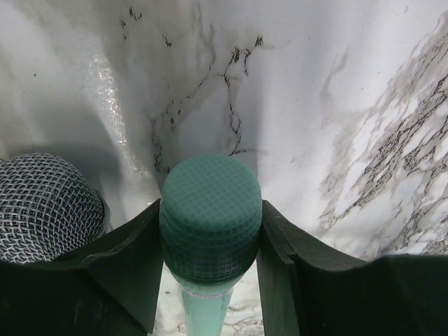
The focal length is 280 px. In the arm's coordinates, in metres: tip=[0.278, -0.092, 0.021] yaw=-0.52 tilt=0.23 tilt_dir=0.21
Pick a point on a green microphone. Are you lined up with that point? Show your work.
Green microphone: pixel (211, 204)
Going straight down, the gripper lands at: (214, 205)
Gap right in the picture ~ -0.005 m
Gap up in the picture ~ 0.034 m
Picture right, in the arm's axes = (cos(yaw), sin(yaw)) = (cos(-0.52), sin(-0.52)) = (0.868, -0.497)
Picture up, in the arm's axes = (-sin(yaw), cos(yaw)) = (0.497, 0.868)
Move = gap right * picture right + gap up * picture up = -0.005 * (0.868, -0.497) + 0.034 * (0.497, 0.868) = (0.013, 0.032) m
New position = tip + move = (0.278, -0.092) + (0.013, 0.032) = (0.291, -0.060) m
Length of the move = sqrt(0.013**2 + 0.032**2) = 0.035 m
Lined up (within 0.02 m)? 0.035 >= 0.02, so no
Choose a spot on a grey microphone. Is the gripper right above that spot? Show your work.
Grey microphone: pixel (52, 213)
Going straight down, the gripper lands at: (214, 205)
Gap right in the picture ~ -0.062 m
Gap up in the picture ~ 0.037 m (measured parallel to the ground, though from here the point appears below the landing spot)
Picture right, in the arm's axes = (cos(yaw), sin(yaw)) = (cos(-0.52), sin(-0.52)) = (0.868, -0.497)
Picture up, in the arm's axes = (-sin(yaw), cos(yaw)) = (0.497, 0.868)
Move = gap right * picture right + gap up * picture up = -0.062 * (0.868, -0.497) + 0.037 * (0.497, 0.868) = (-0.035, 0.063) m
New position = tip + move = (0.278, -0.092) + (-0.035, 0.063) = (0.243, -0.029) m
Length of the move = sqrt((-0.035)**2 + 0.063**2) = 0.072 m
Lined up (within 0.02 m)? 0.072 >= 0.02, so no
